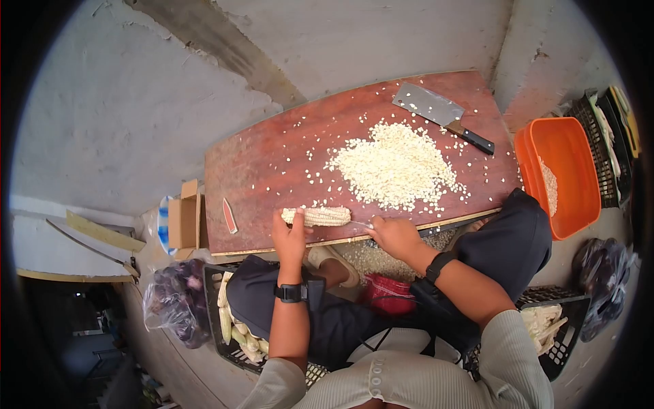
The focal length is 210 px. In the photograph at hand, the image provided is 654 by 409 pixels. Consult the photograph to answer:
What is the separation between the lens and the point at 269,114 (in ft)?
1.965

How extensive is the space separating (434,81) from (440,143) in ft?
0.620

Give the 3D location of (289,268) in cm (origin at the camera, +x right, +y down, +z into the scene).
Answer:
(-7.0, 11.7, 37.2)

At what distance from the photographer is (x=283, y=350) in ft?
1.061

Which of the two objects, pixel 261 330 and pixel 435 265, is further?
pixel 261 330

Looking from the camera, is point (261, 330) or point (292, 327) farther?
point (261, 330)

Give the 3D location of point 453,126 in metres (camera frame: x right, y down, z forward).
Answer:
(0.311, -0.196, 0.417)

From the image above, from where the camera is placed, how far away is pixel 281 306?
35.7cm

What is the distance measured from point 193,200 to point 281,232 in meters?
0.731

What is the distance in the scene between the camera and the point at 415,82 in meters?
0.455

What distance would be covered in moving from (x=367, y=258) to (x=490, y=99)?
0.681 meters

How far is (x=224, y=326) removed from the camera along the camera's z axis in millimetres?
701

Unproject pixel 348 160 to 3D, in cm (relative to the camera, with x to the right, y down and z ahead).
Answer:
(5.1, -11.0, 49.7)

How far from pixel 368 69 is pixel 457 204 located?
1.362 feet

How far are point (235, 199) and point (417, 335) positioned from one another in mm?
607

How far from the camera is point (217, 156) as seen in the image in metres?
0.655

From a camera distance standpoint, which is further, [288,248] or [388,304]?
[388,304]

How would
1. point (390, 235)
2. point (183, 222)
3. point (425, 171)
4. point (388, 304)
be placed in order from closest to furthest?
1. point (390, 235)
2. point (425, 171)
3. point (388, 304)
4. point (183, 222)

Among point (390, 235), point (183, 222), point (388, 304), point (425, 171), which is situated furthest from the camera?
point (183, 222)

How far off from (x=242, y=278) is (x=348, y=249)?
0.450m

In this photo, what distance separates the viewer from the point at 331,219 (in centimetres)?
44.0

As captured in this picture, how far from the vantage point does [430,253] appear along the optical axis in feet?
1.168

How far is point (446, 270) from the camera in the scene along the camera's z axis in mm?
312
